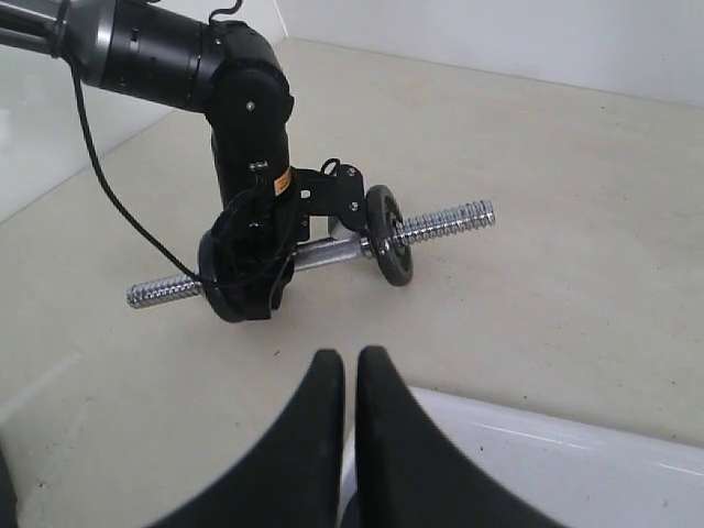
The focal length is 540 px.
Can you tell how far point column 105, row 113 is from the camera? Give it in cm. Leave out the unit.
=> 83.0
Let me check the distance from point column 88, row 173 to point column 414, row 464. Give it in cm. Leave out the unit.
=> 91.1
please estimate depth for point column 239, row 90
Give it in cm. Leave out the unit.
=> 33.7
Depth to point column 620, row 228, please. Give it in cm. Leave out the unit.
=> 48.5
the depth at point column 88, row 173? Give it in cm. Leave out the unit.
=> 86.8
